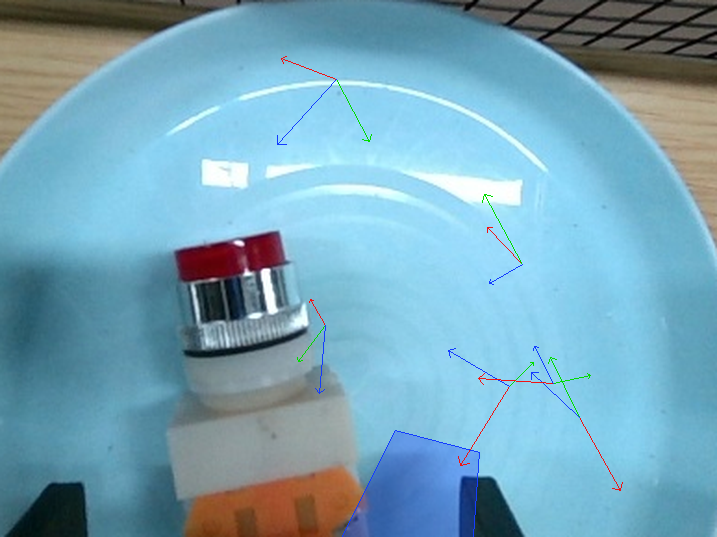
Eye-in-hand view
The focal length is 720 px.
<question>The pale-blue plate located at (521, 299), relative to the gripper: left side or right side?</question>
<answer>right</answer>
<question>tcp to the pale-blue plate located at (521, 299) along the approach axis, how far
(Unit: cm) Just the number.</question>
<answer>1.8</answer>
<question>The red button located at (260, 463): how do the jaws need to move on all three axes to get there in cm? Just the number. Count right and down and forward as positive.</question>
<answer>[-0.2, -1.7, -1.7]</answer>
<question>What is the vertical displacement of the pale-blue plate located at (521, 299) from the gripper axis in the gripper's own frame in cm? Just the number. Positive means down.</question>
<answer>-4.4</answer>
